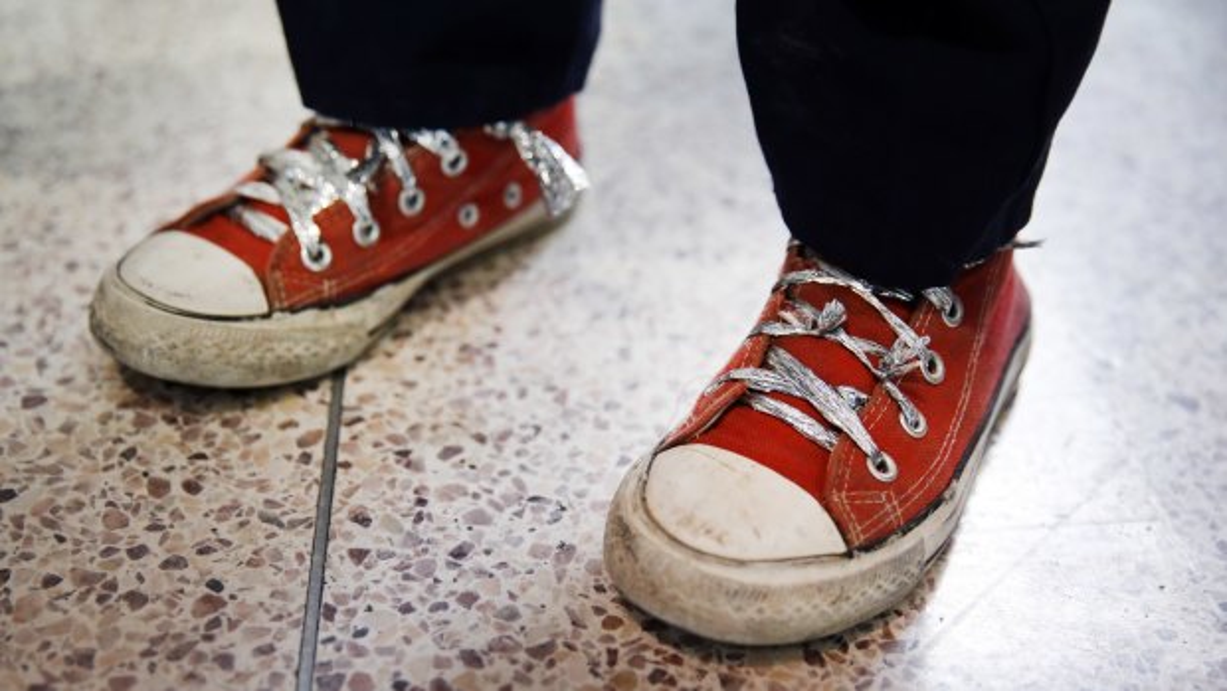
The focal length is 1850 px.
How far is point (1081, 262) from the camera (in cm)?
67.7
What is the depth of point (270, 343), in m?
0.58
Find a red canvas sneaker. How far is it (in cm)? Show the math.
Pixel: (327, 246)
Edges: (101, 341), (576, 135)
Size in pixels = sqrt((576 - 101)^2 + (341 - 135)^2) = 518 px
Physical size ≈ 16.7 cm
Depth = focal length * physical size / size in pixels = 1850 * 16.7 / 518 = 59.6 cm
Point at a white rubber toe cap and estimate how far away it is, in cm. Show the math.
Pixel: (737, 507)
Edges: (648, 476), (846, 547)
Size in pixels = sqrt((846 - 648)^2 + (547 - 476)^2) = 210 px
Physical size ≈ 5.7 cm
Depth = focal length * physical size / size in pixels = 1850 * 5.7 / 210 = 50.2 cm
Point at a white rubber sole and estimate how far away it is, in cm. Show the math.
Pixel: (268, 333)
Edges: (117, 357), (565, 218)
Size in pixels = sqrt((565 - 117)^2 + (357 - 218)^2) = 469 px
Physical size ≈ 14.6 cm
Depth = focal length * physical size / size in pixels = 1850 * 14.6 / 469 = 57.6 cm
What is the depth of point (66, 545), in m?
0.53
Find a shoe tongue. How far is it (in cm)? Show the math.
Pixel: (820, 363)
Edges: (760, 462), (861, 297)
Size in pixels = sqrt((861 - 760)^2 + (462 - 297)^2) = 193 px
Physical size ≈ 5.3 cm
Depth = focal length * physical size / size in pixels = 1850 * 5.3 / 193 = 50.8 cm
